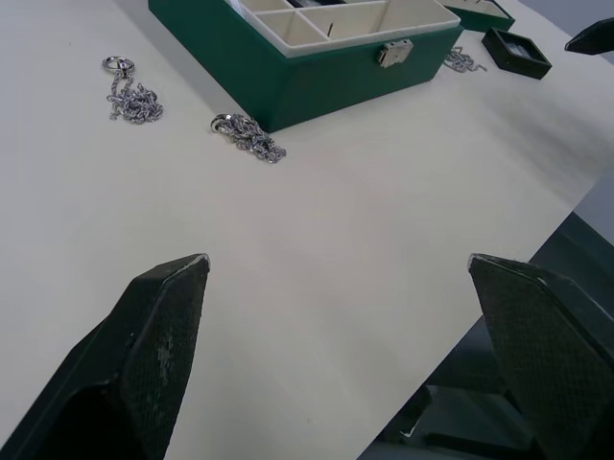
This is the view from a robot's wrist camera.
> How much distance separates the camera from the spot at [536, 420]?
7.2 cm
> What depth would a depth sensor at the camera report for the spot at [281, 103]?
25.1 cm
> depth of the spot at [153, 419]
6.4 cm
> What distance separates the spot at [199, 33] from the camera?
27.3 cm
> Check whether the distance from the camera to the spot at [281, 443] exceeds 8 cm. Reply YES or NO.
YES
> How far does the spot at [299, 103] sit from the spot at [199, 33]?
9.2 cm
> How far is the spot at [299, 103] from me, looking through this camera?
26.3 cm
